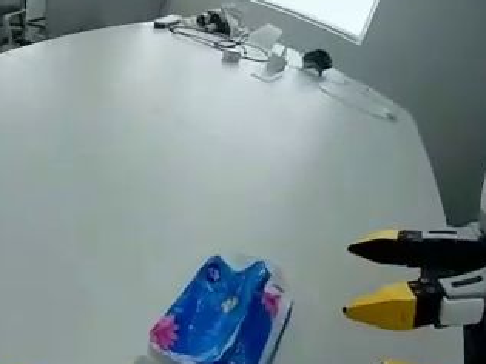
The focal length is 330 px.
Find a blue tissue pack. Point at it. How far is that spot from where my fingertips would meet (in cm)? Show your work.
Where the fingertips would meet: at (199, 353), depth ≈ 12.4 cm
Blue tissue pack: at (221, 330), depth ≈ 28.0 cm
Ahead = object depth - fingertip depth = 28.0 - 12.4 = 15.6 cm
Right of the fingertips ≈ 1.6 cm
Down from the fingertips ≈ 4.1 cm
Distance = √(ahead² + right² + down²) = √(15.6² + 1.6² + 4.1²) = 16.2 cm
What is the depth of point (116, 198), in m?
0.395
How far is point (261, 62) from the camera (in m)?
1.029
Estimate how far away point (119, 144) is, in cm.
47.5
